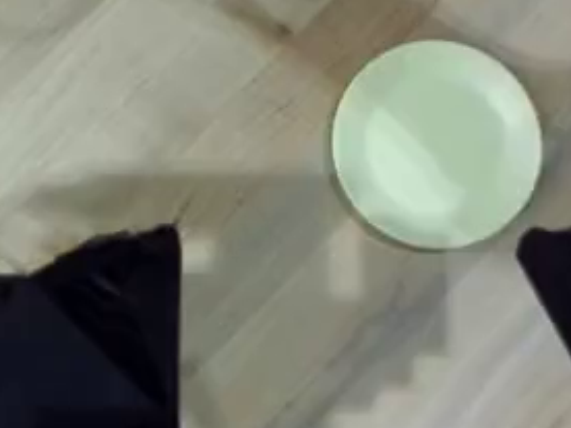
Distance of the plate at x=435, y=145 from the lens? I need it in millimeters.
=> I'd say 430 mm.
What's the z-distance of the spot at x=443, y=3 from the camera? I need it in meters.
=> Estimated at 0.440 m.
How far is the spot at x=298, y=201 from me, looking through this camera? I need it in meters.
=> Roughly 0.420 m from the viewpoint.
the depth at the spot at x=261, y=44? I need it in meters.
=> Its depth is about 0.423 m.
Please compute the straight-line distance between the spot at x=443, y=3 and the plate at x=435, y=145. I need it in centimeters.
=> Just about 8.3 cm.
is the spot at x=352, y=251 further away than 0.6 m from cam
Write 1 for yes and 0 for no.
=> 0
